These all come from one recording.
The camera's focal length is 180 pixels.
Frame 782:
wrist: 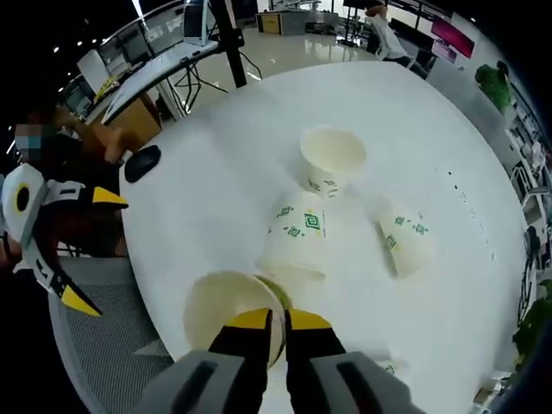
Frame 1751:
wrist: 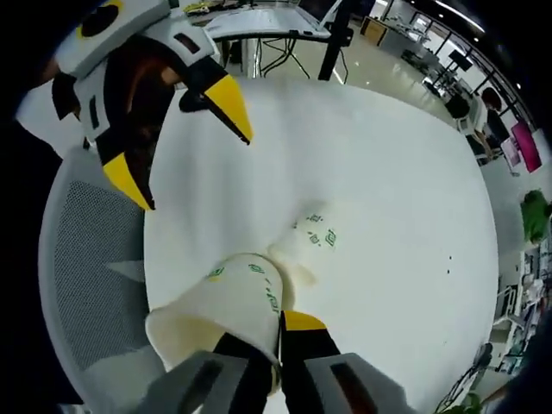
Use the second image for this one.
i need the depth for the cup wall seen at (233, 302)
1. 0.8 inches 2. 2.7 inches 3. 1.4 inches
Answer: 2. 2.7 inches
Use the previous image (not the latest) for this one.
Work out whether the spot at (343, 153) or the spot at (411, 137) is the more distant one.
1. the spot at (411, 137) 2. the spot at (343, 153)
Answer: 1. the spot at (411, 137)
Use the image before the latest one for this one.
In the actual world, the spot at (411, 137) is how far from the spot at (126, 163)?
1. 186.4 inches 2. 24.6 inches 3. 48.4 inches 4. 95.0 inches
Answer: 2. 24.6 inches
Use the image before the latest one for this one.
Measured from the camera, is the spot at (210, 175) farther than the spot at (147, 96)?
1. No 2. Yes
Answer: 1. No
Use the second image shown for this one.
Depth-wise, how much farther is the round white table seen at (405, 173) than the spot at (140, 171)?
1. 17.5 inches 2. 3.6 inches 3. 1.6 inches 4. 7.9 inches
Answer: 4. 7.9 inches
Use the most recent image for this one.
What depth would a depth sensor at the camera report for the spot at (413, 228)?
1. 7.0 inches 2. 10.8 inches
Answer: 2. 10.8 inches
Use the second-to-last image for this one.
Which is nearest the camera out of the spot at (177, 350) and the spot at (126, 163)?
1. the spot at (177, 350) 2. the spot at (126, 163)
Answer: 1. the spot at (177, 350)
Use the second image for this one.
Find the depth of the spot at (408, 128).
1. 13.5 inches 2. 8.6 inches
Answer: 1. 13.5 inches
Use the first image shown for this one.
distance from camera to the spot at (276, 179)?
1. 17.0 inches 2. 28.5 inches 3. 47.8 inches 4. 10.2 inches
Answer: 4. 10.2 inches
